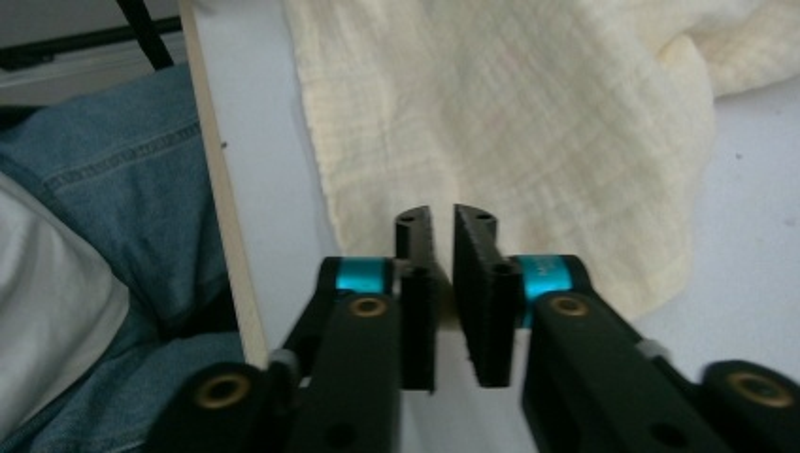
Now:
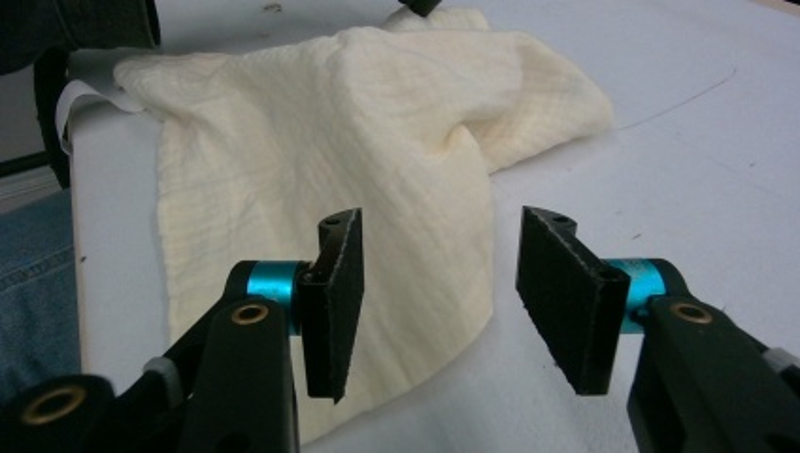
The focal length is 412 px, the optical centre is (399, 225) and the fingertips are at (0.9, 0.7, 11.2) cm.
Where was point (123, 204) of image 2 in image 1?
[260, 89]
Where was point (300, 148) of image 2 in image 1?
[471, 39]
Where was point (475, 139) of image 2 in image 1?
[701, 57]
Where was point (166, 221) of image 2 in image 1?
[312, 113]
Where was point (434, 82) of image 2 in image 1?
out of view
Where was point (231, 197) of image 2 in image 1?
[380, 94]
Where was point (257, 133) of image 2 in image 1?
[408, 20]
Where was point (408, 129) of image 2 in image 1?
[628, 25]
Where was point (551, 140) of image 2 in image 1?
[769, 75]
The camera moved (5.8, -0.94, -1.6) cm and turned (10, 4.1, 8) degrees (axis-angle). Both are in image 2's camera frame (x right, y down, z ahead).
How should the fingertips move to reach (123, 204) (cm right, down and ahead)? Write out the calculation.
Match in image 1: (260, 89)
Lens distortion: small
Without the rotation = (260, 89) rotated by (-10, -4.1, -8) degrees = (220, 184)
Disparity in x = 220 − 123 = 97 px
Pixels from centre = 220 − 399 = -179 px
Depth = (focal length × move right − pixels from centre × move ahead) ÷ disparity = (412 × 5.8 − (-179) × (-1.6)) ÷ 97 = (2389.6 − 286.4) ÷ 97 = 2103.2 ÷ 97 = 21.7 cm
Right of the camera = (x − centre x) × depth ÷ focal length = (123 − 399) × 21.7 ÷ 412 = -14.5 cm
Down from the camera = (y − centre y) × depth ÷ focal length = (204 − 225) × 21.7 ÷ 412 = -1.1 cm
From the fingertips = (right, down, depth) − fingertips = (-14.5, -1.1, 21.7) − (0.9, 0.7, 11.2) = (-15.4, -1.8, 10.5) cm
Between the fingers? no
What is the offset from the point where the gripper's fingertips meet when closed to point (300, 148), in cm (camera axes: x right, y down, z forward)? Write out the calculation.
Match in image 1: (471, 39)
Lens distortion: small
Without the rotation = (471, 39) rotated by (-10, -4.1, -8) degrees = (418, 115)
Disparity in x = 418 − 300 = 118 px
Pixels from centre = 418 − 399 = 19 px
Depth = (focal length × move right − pixels from centre × move ahead) ÷ disparity = (412 × 5.8 − 19 × (-1.6)) ÷ 118 = (2389.6 − (-30.4)) ÷ 118 = 2420 ÷ 118 = 20.5 cm
Right of the camera = (x − centre x) × depth ÷ focal length = (300 − 399) × 20.5 ÷ 412 = -4.9 cm
Down from the camera = (y − centre y) × depth ÷ focal length = (148 − 225) × 20.5 ÷ 412 = -3.8 cm
From the fingertips = (right, down, depth) − fingertips = (-4.9, -3.8, 20.5) − (0.9, 0.7, 11.2) = (-5.8, -4.5, 9.3) cm
Between the fingers? no
